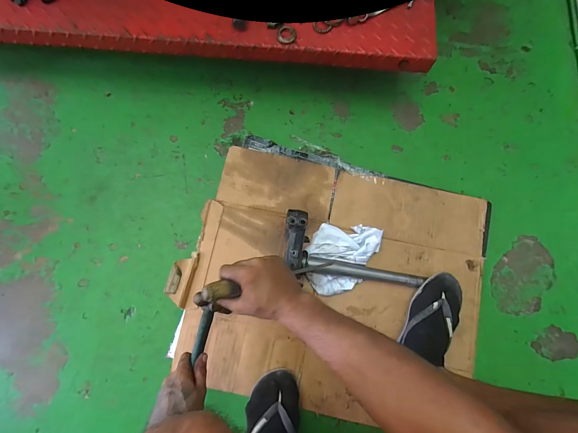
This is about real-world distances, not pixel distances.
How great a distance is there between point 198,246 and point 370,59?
540mm

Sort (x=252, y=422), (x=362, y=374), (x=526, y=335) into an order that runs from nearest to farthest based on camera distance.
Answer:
(x=362, y=374), (x=252, y=422), (x=526, y=335)

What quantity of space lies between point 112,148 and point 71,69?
0.277m

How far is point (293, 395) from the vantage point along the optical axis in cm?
53.2

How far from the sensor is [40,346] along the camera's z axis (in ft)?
1.815

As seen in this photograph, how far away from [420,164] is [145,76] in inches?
29.70

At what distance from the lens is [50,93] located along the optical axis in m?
0.691

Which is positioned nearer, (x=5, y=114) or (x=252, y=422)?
(x=252, y=422)

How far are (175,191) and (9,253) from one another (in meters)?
0.381

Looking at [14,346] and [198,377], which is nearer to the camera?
[198,377]

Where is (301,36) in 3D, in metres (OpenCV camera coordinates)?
(0.025, -0.370, 0.557)

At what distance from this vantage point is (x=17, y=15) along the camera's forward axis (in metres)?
0.552

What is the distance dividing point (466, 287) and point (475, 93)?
505 mm

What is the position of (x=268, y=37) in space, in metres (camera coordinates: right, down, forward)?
(-0.041, -0.366, 0.554)

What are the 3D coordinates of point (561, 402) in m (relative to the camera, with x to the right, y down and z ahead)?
(0.295, 0.202, 0.293)

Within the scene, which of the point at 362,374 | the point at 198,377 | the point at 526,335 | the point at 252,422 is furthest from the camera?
the point at 526,335

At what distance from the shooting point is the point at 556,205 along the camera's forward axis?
65.6cm

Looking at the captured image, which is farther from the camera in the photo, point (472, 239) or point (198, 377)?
point (472, 239)

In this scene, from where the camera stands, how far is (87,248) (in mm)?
604

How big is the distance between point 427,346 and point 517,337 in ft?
0.789

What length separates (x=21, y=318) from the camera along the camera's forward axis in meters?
0.563

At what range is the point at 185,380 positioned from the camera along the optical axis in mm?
435

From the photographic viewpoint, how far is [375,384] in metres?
0.290
